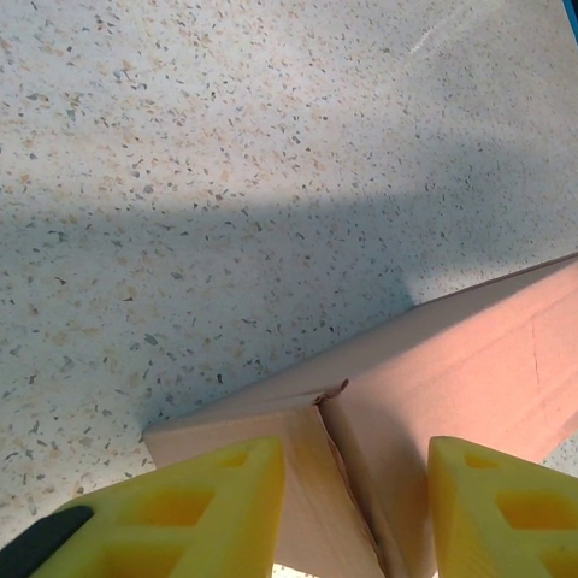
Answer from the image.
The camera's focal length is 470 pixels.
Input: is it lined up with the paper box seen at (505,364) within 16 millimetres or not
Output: No
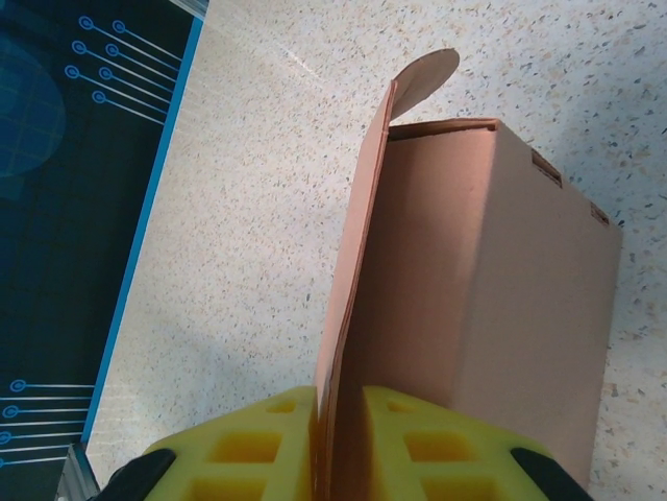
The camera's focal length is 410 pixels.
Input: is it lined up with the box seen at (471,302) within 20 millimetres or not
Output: No
